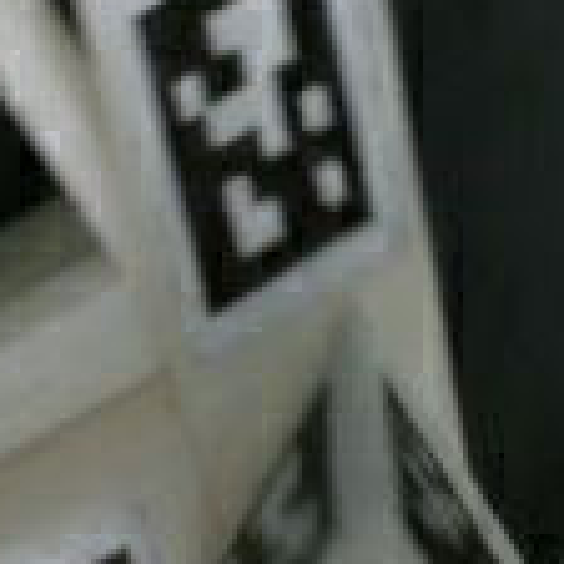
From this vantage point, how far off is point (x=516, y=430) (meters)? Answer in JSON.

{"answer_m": 0.203}

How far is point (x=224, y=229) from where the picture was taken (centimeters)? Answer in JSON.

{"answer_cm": 9.6}

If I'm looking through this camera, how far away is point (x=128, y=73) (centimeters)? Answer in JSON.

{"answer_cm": 9.3}

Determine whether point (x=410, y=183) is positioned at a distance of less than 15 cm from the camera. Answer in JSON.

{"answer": true}

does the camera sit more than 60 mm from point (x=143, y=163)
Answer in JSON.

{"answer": true}

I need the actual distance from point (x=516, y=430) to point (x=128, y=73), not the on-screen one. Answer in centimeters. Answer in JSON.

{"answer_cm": 14.0}

